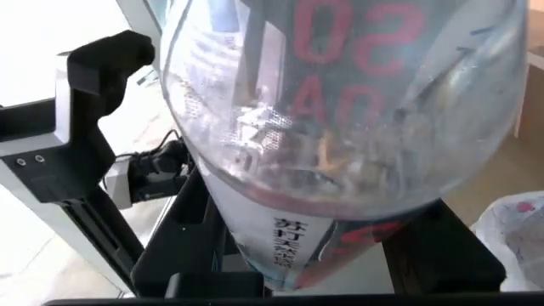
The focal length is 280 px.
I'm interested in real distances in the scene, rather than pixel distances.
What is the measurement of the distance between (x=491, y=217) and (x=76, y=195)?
736 millimetres

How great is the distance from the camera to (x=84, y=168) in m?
0.291

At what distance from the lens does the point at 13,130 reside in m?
0.266

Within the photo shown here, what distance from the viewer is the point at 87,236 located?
0.353 meters

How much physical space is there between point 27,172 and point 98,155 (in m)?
0.073

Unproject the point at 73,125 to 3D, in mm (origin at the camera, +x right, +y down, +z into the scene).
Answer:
(-183, -25, 254)

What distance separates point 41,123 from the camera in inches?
10.31

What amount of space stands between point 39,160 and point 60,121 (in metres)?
0.061

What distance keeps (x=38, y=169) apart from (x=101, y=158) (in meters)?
0.059

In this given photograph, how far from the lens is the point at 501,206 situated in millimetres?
570

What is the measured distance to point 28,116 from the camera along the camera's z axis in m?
0.262

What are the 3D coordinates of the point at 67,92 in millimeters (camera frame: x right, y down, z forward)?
(-176, -52, 237)

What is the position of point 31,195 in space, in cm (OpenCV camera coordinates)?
(-27.0, 4.9, 30.9)

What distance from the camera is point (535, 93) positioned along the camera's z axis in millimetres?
724

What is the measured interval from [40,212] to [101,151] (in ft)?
0.397

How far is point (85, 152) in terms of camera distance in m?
0.284

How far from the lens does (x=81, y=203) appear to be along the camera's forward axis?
31.9 cm

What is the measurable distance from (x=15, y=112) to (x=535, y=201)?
2.754 ft
